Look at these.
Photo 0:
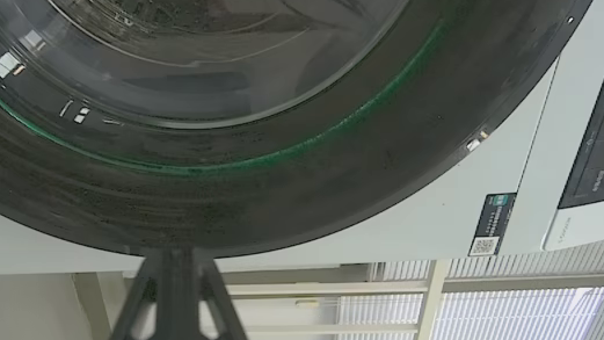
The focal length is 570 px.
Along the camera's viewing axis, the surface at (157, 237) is 406 millimeters out.
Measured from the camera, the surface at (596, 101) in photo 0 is 469 millimeters away.
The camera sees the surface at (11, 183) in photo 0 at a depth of 373 millimeters.
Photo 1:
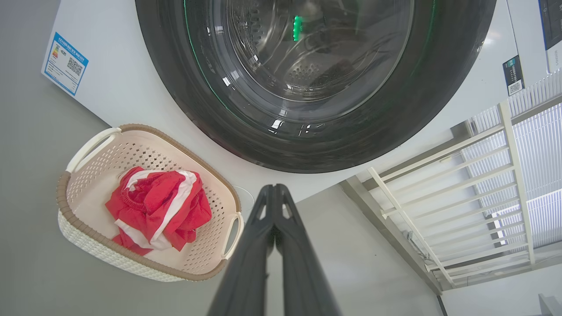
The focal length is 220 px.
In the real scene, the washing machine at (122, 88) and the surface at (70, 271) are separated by 340 millimeters, point to point.
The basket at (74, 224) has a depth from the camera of 259 millimeters.
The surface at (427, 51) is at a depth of 299 millimeters.
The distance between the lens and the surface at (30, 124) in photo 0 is 359 millimeters.
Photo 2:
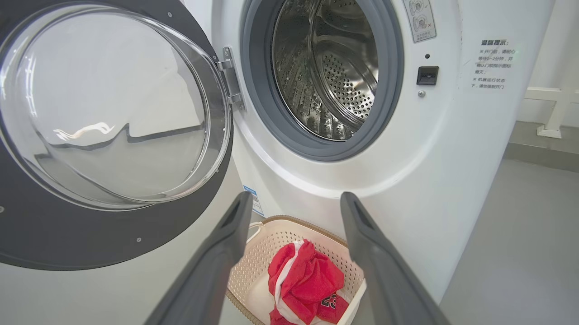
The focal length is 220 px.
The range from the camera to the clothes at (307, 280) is 443 millimeters.
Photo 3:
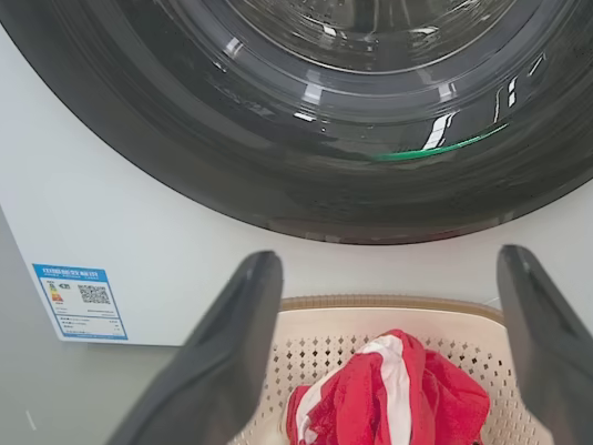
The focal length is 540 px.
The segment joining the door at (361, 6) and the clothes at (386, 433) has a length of 326 millimeters.
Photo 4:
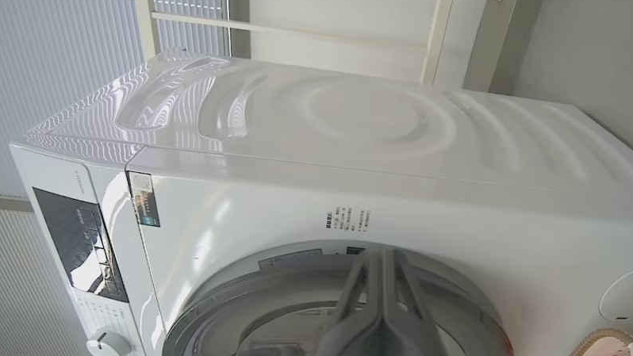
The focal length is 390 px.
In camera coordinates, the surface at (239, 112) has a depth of 593 millimeters.
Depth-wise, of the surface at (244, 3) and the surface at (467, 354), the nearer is the surface at (467, 354).
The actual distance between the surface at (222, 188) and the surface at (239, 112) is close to 193 millimeters.
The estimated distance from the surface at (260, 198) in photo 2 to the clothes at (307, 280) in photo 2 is 328 millimeters.
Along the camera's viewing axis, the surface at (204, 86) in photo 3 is 407 millimeters out.
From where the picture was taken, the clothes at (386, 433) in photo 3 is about 408 millimeters away.
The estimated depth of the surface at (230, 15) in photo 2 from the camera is 435 millimeters.
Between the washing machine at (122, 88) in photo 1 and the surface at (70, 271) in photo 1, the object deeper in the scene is the washing machine at (122, 88) in photo 1.
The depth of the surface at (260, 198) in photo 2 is 711 millimeters.
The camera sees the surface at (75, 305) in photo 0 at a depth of 1520 millimeters.
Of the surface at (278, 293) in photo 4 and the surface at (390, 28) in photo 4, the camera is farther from the surface at (390, 28) in photo 4.
